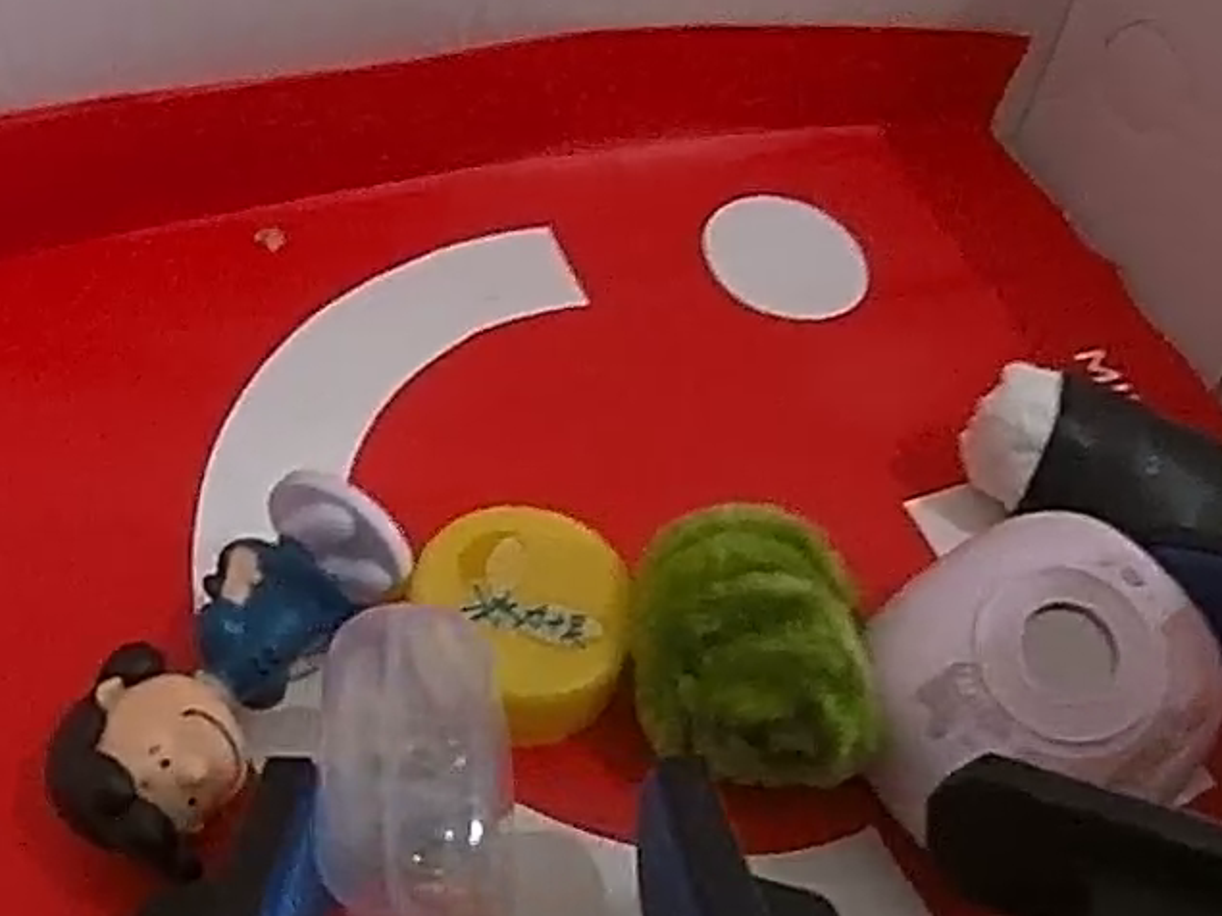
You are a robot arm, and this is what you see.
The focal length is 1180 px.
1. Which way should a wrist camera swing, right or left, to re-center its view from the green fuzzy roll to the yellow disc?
Left.
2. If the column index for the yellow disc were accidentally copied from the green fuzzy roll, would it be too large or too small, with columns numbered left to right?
Too large.
